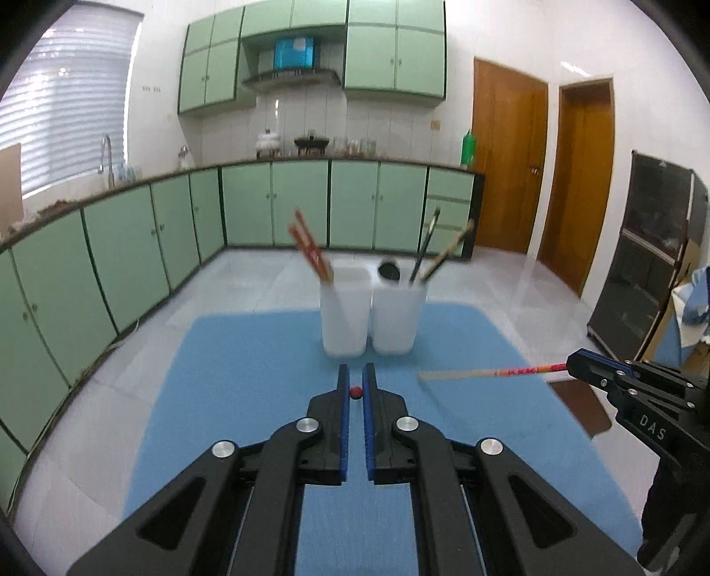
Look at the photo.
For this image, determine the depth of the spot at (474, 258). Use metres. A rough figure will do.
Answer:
2.2 metres
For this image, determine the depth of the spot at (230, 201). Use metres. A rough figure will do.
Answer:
2.0 metres
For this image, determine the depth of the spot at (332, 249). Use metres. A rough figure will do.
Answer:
2.1 metres
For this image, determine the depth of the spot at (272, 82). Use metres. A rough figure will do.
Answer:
1.6 metres
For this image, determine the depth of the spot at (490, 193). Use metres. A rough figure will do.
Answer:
2.3 metres
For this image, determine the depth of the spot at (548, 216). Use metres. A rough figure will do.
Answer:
2.1 metres
